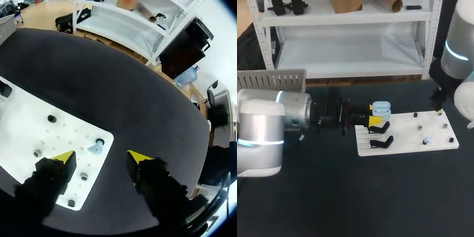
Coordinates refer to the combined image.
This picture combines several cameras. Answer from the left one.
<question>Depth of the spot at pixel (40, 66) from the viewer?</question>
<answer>14.5 centimetres</answer>
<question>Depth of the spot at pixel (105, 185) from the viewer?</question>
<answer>15.1 centimetres</answer>
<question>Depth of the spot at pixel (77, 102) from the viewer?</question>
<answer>16.0 centimetres</answer>
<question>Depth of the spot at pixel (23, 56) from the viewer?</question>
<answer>13.2 centimetres</answer>
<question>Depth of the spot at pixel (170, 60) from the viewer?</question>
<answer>109.4 centimetres</answer>
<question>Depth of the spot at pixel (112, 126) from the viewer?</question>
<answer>17.3 centimetres</answer>
